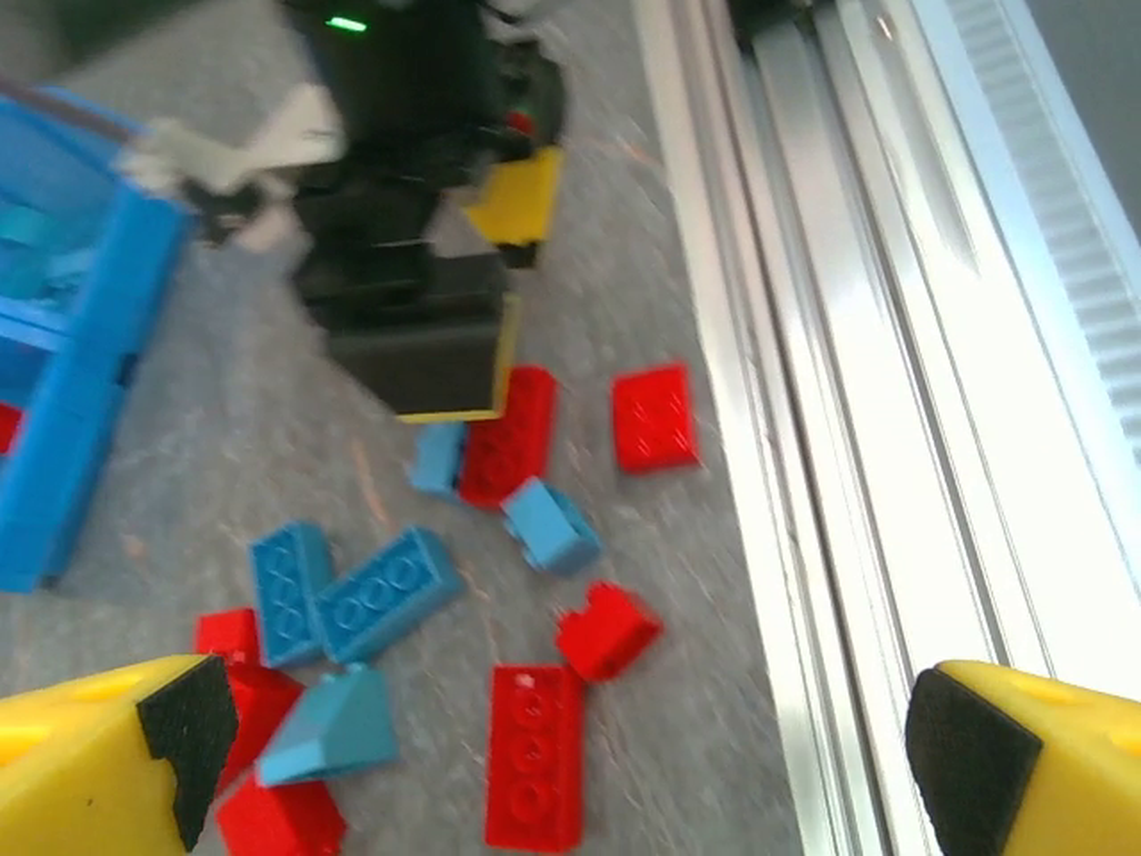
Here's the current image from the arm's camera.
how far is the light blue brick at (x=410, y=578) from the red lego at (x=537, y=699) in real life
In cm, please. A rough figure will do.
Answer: about 8 centimetres
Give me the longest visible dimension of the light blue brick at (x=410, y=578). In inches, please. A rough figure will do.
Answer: about 3 inches
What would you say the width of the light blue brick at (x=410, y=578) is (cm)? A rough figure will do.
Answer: about 4 centimetres
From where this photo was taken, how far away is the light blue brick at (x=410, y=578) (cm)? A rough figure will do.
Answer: about 31 centimetres
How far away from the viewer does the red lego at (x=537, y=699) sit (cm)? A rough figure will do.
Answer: about 27 centimetres
